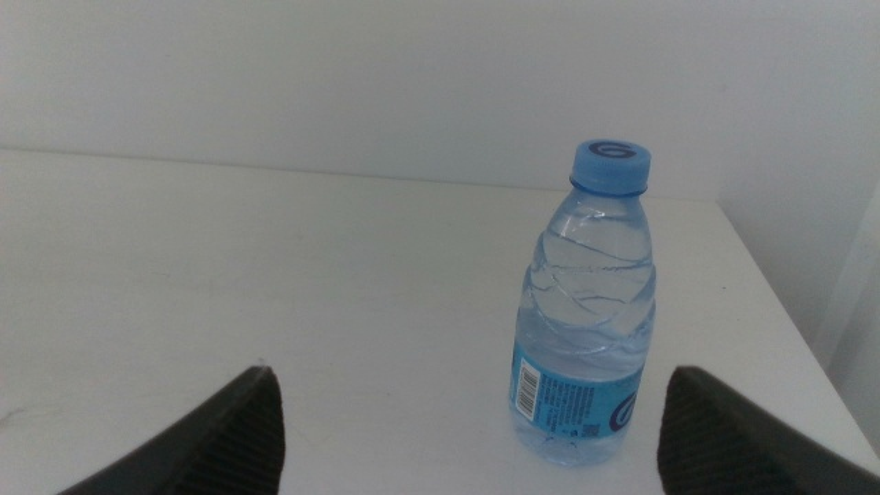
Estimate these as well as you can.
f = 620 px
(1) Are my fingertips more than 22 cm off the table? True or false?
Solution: false
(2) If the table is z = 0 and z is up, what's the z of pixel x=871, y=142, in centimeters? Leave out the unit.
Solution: 7.5
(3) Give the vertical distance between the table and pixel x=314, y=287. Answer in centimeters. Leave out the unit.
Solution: 0.0
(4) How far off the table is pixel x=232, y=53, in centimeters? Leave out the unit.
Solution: 10.7
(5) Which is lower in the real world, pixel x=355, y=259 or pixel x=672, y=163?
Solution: pixel x=355, y=259
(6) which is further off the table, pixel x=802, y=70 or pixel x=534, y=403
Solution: pixel x=802, y=70
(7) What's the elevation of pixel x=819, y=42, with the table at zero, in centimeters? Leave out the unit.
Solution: 15.8
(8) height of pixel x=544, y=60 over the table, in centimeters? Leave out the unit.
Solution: 12.5
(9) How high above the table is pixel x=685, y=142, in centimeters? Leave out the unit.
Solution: 5.9
